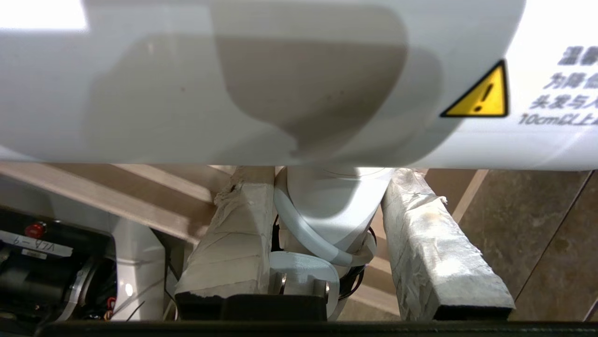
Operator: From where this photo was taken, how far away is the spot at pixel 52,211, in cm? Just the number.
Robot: 55.1
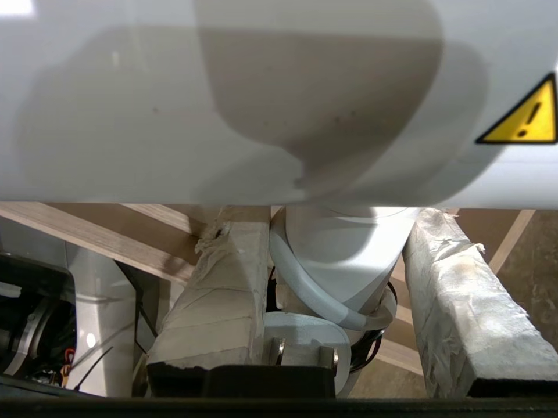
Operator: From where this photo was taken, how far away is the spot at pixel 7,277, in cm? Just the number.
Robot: 59.8
